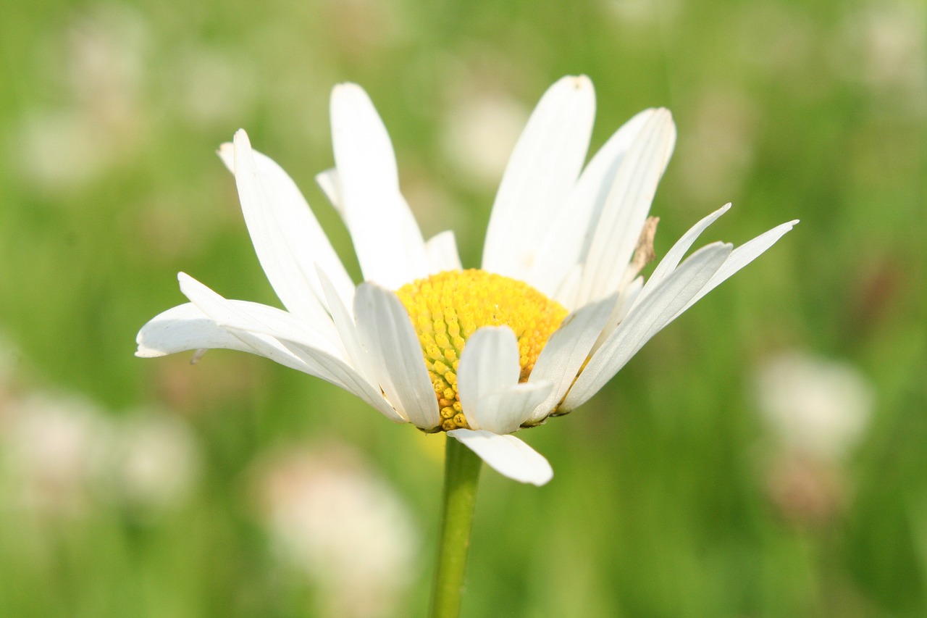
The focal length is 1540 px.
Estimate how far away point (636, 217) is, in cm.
12.0
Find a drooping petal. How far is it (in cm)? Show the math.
Pixel: (282, 341)
Opposite edges: (178, 278), (404, 419)
Size in the image = sqrt((404 - 178)^2 + (419 - 278)^2) = 266 px
Real size: about 1.8 cm
Distance = focal length * real size / size in the image = 1540 * 1.8 / 266 = 10.4 cm
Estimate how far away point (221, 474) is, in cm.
20.5
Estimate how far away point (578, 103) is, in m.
0.133
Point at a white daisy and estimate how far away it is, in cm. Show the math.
Pixel: (437, 308)
Opposite edges: (141, 331), (790, 224)
Size in the image = sqrt((790 - 141)^2 + (331 - 224)^2) = 658 px
Real size: about 5.0 cm
Distance = focal length * real size / size in the image = 1540 * 5.0 / 658 = 11.7 cm
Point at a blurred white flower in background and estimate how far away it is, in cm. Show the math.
Pixel: (338, 527)
Opposite edges: (279, 453), (396, 603)
Size in the image = sqrt((396 - 279)^2 + (603 - 453)^2) = 190 px
Real size: about 2.2 cm
Distance = focal length * real size / size in the image = 1540 * 2.2 / 190 = 17.8 cm
